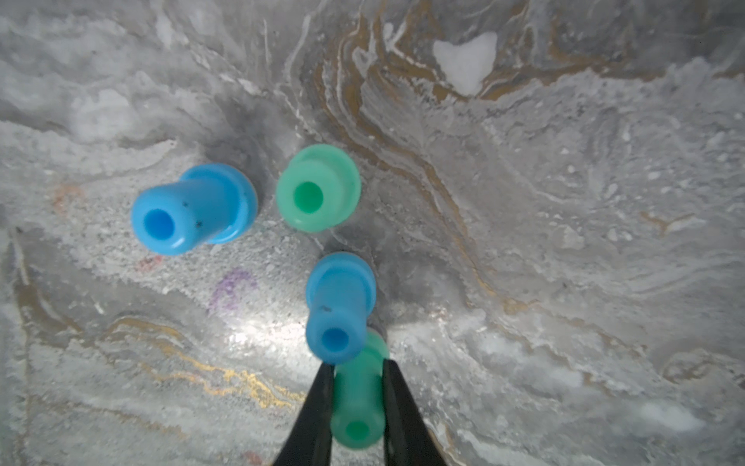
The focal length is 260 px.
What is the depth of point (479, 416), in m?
0.124
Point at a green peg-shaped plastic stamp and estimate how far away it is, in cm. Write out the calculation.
Pixel: (358, 418)
Endpoints: (334, 386), (381, 390)
Size in the image = sqrt((381 - 334)^2 + (390 - 386)^2) = 47 px
Real size: about 1.5 cm
Depth = focal length * real size / size in the image = 260 * 1.5 / 47 = 8.3 cm
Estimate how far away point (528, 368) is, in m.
0.118
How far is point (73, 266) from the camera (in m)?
0.107
